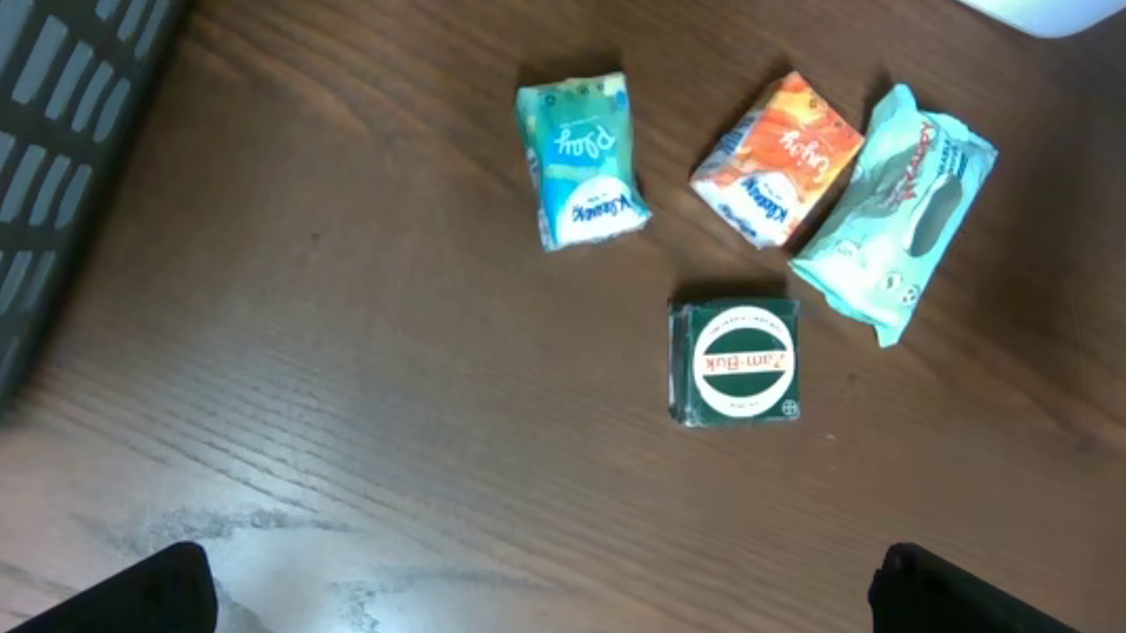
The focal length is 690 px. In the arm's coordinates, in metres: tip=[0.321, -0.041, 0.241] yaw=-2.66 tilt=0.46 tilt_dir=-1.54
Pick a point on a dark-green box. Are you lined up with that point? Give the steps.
Dark-green box: pixel (735, 333)
Going straight down, the gripper lands at: (431, 390)
Offset right in the image ≈ 0.147 m
Offset up in the image ≈ 0.029 m
Image right, in the arm's axes = (cos(yaw), sin(yaw)) = (cos(-2.66), sin(-2.66)) = (-0.886, -0.463)
Image up, in the arm's axes = (-sin(yaw), cos(yaw)) = (0.463, -0.886)
Move = offset right × image right + offset up × image up = 0.147 × (-0.886, -0.463) + 0.029 × (0.463, -0.886) = (-0.117, -0.094) m
Goal = tip + move = (0.321, -0.041) + (-0.117, -0.094) = (0.204, -0.135) m
Length of the move = √((-0.117)² + (-0.094)²) = 0.150 m
Lined up (within 0.02 m)? 0.150 ≥ 0.02, so no
